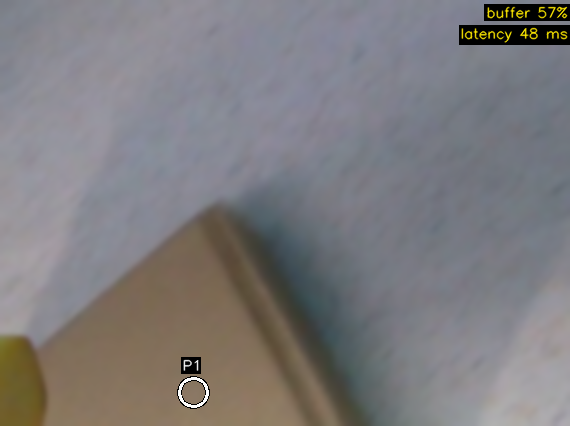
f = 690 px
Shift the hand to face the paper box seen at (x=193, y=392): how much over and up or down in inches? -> Slide 2.7in left and 5.4in down.
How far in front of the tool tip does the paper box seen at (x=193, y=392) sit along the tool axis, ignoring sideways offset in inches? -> 4.6in in the pointing direction.
